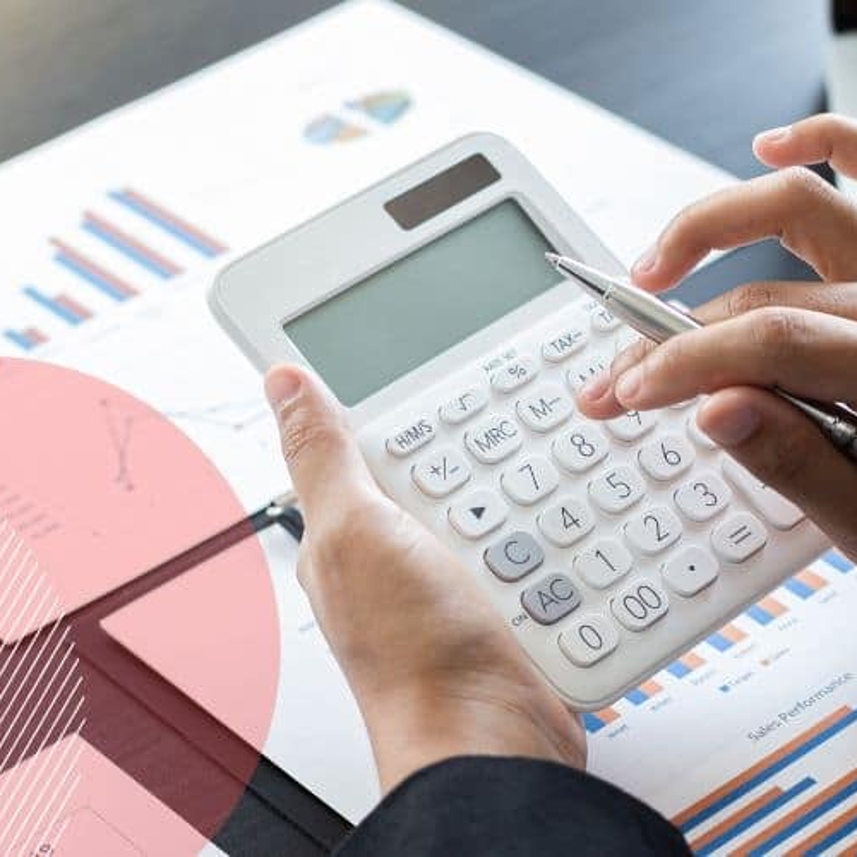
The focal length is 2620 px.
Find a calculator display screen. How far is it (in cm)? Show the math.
Pixel: (424, 304)
Endpoints: (314, 365), (544, 239)
Size in the image = sqrt((544 - 314)^2 + (365 - 239)^2) = 262 px
Physical size ≈ 6.9 cm
Distance = focal length * physical size / size in the image = 2620 * 6.9 / 262 = 69.0 cm
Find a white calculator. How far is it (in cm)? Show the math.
Pixel: (509, 417)
Endpoints: (329, 211), (705, 633)
Size in the image = sqrt((705 - 329)^2 + (633 - 211)^2) = 565 px
Physical size ≈ 14.4 cm
Distance = focal length * physical size / size in the image = 2620 * 14.4 / 565 = 66.8 cm
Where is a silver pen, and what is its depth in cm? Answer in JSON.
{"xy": [830, 422], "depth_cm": 62.7}
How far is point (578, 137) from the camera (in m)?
0.862
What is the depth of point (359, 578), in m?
0.611
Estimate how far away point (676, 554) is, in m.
0.649
